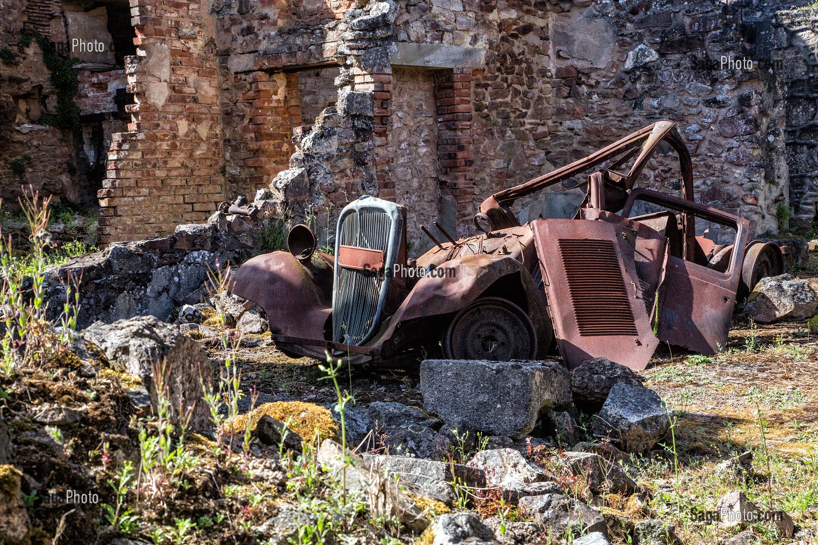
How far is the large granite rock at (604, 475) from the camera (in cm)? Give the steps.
Opposite edges: (563, 452), (636, 490)
True span ≈ 38.2 cm
Apparent span = √((636 − 563)² + (490 − 452)²) = 82 px
Focal length ≈ 820 px
Depth = focal length × true span / apparent span = 820 × 38.2 / 82 = 382.0 cm
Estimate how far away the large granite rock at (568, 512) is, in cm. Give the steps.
Opposite edges: (522, 513), (601, 514)
True span ≈ 31.6 cm
Apparent span = √((601 − 522)² + (514 − 513)²) = 79 px
Depth = focal length × true span / apparent span = 820 × 31.6 / 79 = 328.0 cm
